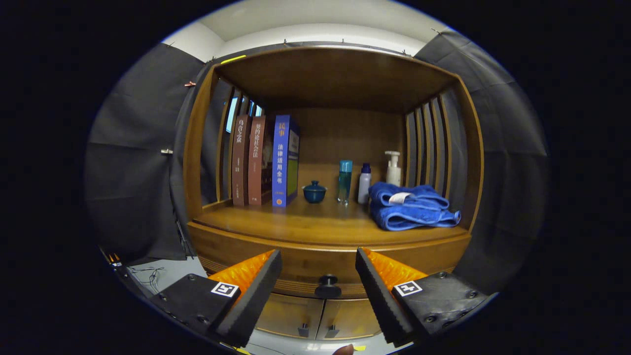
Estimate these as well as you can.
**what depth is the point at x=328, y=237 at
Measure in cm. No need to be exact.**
That's 23 cm.

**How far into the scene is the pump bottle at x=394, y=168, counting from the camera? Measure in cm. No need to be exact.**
Estimated at 43 cm.

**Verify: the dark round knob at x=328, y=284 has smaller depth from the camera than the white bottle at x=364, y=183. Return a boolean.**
true

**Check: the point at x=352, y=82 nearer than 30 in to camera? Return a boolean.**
true

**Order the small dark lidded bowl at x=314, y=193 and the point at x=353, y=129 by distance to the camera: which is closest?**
Looks like the small dark lidded bowl at x=314, y=193.

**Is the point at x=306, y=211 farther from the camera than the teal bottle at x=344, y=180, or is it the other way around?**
the teal bottle at x=344, y=180

